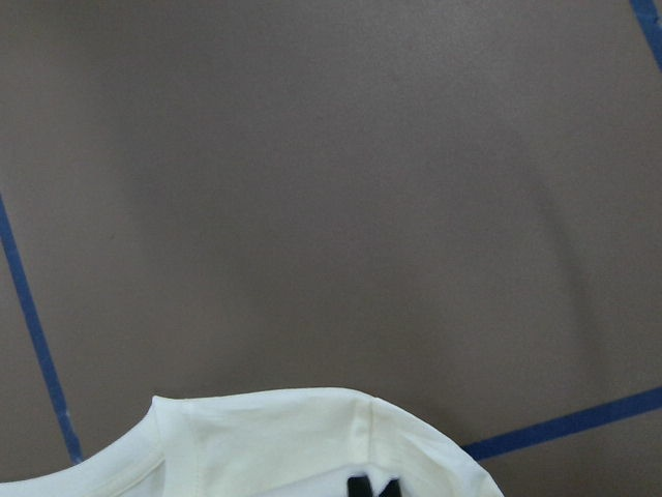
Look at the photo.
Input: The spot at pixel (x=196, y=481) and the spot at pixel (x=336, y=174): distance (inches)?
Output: Around 7.8 in.
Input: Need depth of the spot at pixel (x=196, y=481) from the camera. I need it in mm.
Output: Roughly 281 mm.
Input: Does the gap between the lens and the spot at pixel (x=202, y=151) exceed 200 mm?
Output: yes
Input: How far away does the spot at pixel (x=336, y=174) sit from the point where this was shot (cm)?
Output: Estimated at 27.4 cm.
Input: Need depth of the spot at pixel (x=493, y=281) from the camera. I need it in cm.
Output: Somewhere near 25.5 cm.
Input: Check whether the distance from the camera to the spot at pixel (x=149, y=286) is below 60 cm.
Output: yes
